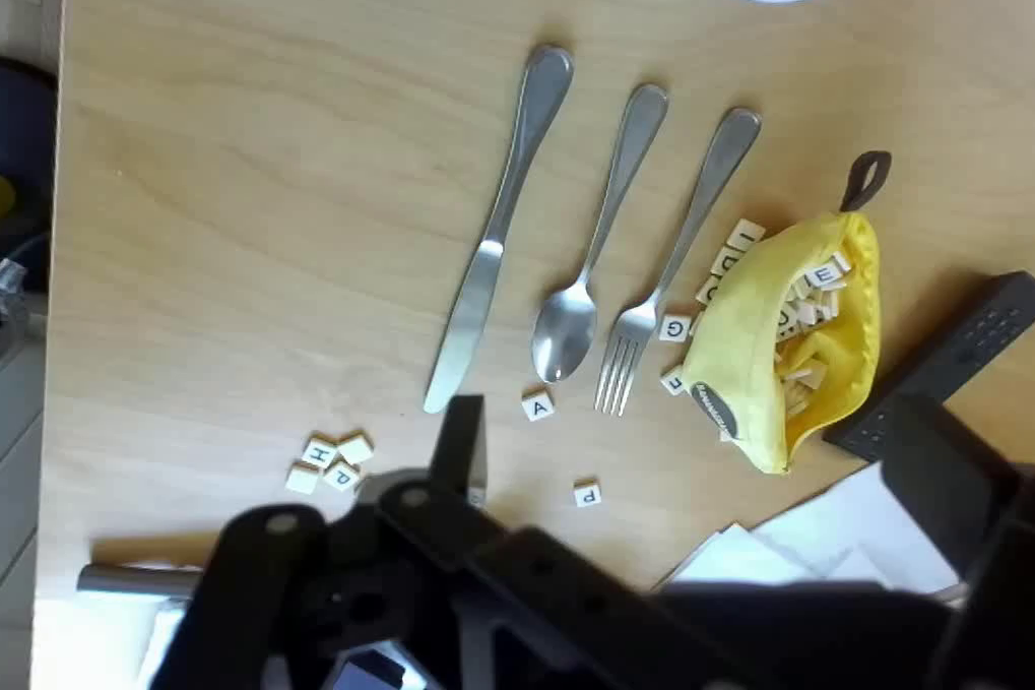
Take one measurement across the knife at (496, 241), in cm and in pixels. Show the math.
Physical span ≈ 24.1 cm
Edges: (446, 405), (556, 46)
Apparent span = √((556 − 446)² + (405 − 46)²) = 375 px
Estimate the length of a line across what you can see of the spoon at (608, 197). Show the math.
Physical span ≈ 19.4 cm
Edges: (547, 381), (646, 84)
Apparent span = √((646 − 547)² + (381 − 84)²) = 313 px
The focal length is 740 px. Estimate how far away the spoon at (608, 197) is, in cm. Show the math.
Distance from the camera = focal length × physical span ÷ apparent span = 740 × 19.4 ÷ 313 = 45.9 cm
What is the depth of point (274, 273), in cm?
45.1
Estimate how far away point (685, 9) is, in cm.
40.7
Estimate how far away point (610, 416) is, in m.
0.54
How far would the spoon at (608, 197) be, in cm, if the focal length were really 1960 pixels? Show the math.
Distance from the camera = focal length × physical span ÷ apparent span = 1960 × 19.4 ÷ 313 = 121.5 cm
